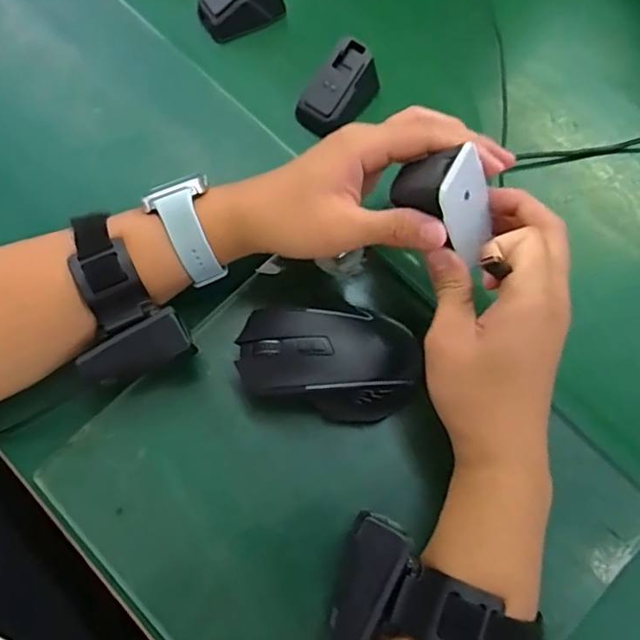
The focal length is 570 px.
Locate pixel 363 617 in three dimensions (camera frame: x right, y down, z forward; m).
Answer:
(0.023, 0.153, 0.286)

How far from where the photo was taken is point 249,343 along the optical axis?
0.363 meters

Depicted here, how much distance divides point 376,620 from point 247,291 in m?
0.224

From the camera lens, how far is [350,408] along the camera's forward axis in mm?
365

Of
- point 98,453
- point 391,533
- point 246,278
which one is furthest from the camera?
point 246,278

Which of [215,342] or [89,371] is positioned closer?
[89,371]

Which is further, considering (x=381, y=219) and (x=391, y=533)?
(x=381, y=219)

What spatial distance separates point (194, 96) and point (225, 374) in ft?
0.765

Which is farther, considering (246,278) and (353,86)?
(353,86)

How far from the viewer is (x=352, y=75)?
447 millimetres

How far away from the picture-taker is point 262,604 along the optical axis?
33.5 centimetres

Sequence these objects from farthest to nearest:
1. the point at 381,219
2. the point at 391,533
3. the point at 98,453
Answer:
the point at 98,453 → the point at 381,219 → the point at 391,533

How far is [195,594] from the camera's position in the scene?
33.9 cm

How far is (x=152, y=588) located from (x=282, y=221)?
23.9 centimetres

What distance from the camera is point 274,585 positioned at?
0.337 meters

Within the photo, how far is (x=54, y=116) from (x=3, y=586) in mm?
419

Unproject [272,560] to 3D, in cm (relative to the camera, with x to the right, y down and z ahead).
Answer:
(-2.9, 15.0, 34.5)

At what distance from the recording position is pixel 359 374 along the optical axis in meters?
0.343

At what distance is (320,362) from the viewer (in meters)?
0.343

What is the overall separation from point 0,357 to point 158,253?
0.411 feet

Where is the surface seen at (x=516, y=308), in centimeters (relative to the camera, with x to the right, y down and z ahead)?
(10.0, -0.6, 29.4)

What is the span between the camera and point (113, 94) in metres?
0.461

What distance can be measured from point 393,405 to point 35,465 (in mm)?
235
